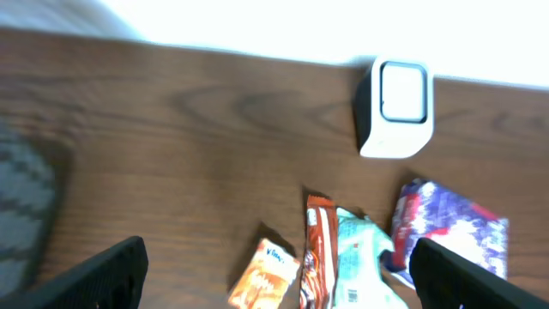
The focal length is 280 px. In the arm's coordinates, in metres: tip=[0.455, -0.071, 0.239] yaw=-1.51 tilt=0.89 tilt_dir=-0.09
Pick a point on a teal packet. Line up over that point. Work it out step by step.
Teal packet: at (363, 292)
Spot straight below the gripper: (234, 271)
Offset right in the image ≈ 0.137 m
Offset up in the image ≈ -0.020 m
Image right, in the arm's axes = (cos(yaw), sin(yaw)) = (cos(-1.51), sin(-1.51)) = (0.061, -0.998)
Image up, in the arm's axes = (-sin(yaw), cos(yaw)) = (0.998, 0.061)
Move = offset right · image right + offset up · image up = 0.137 · (0.061, -0.998) + (-0.020) · (0.998, 0.061) = (-0.012, -0.138) m
Goal = tip + move = (0.455, -0.071) + (-0.012, -0.138) = (0.443, -0.209) m
Length of the move = √((-0.012)² + (-0.138)²) = 0.139 m
Lined up before the move (within 0.02 m)? 0.139 ≥ 0.02, so no
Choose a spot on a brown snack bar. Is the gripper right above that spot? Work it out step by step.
Brown snack bar: at (319, 275)
Spot straight below the gripper: (234, 271)
Offset right in the image ≈ 0.093 m
Offset up in the image ≈ -0.004 m
Image right, in the arm's axes = (cos(yaw), sin(yaw)) = (cos(-1.51), sin(-1.51)) = (0.061, -0.998)
Image up, in the arm's axes = (-sin(yaw), cos(yaw)) = (0.998, 0.061)
Move = offset right · image right + offset up · image up = 0.093 · (0.061, -0.998) + (-0.004) · (0.998, 0.061) = (0.002, -0.093) m
Goal = tip + move = (0.455, -0.071) + (0.002, -0.093) = (0.457, -0.164) m
Length of the move = √(0.002² + (-0.093)²) = 0.093 m
Lined up (within 0.02 m)? 0.093 ≥ 0.02, so no
